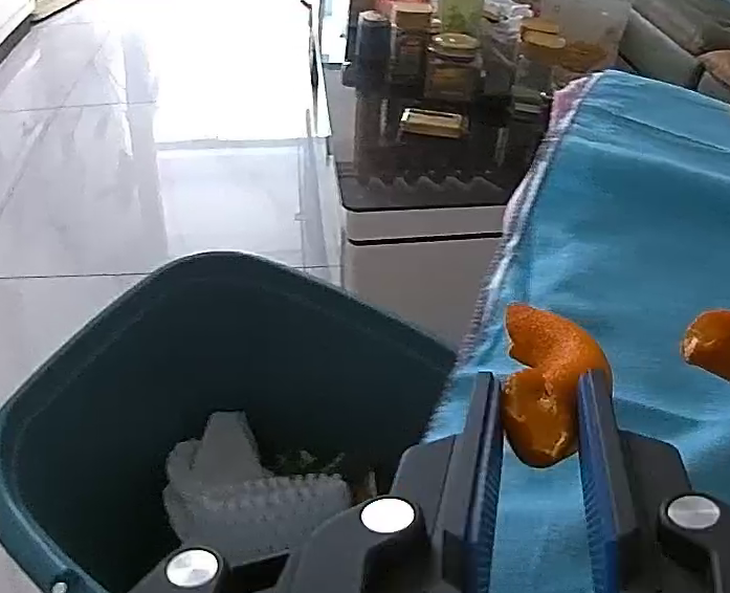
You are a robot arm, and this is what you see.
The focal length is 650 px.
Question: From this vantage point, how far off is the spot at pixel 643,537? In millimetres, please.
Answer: 77 mm

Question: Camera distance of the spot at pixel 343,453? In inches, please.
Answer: 14.6 in

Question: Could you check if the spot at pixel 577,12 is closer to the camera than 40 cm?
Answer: no

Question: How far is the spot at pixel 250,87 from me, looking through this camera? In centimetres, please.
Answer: 199.9 cm

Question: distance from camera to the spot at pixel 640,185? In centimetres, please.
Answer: 29.4 cm

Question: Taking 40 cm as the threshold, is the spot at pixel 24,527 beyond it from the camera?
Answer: no

